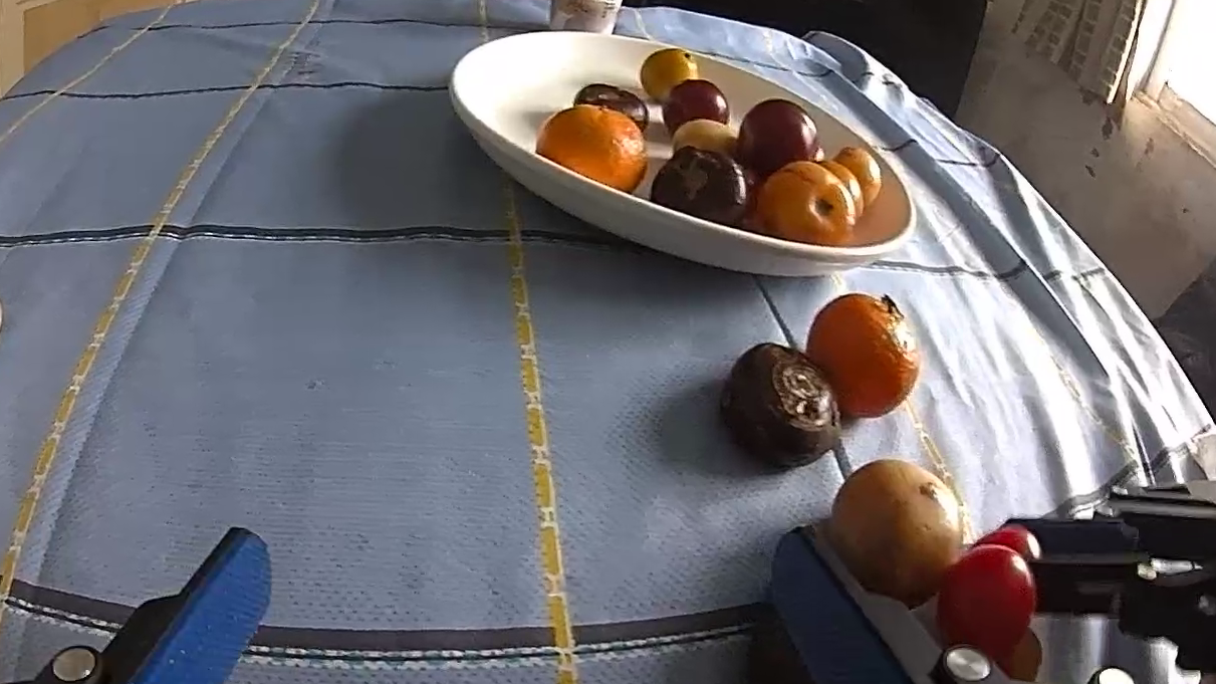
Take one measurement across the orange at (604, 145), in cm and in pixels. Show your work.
Physical span ≈ 4.4 cm
Opposite edges: (546, 121), (646, 163)
Apparent span = √((646 - 546)² + (163 - 121)²) = 108 px
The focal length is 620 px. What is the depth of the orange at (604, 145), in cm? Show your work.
Depth = focal length · physical span / apparent span = 620 · 4.4 / 108 = 25.3 cm
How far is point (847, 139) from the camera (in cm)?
33.8
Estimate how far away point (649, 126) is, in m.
0.345
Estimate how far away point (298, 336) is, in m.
0.201
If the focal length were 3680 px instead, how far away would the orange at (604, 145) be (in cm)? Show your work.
Depth = focal length · physical span / apparent span = 3680 · 4.4 / 108 = 149.9 cm
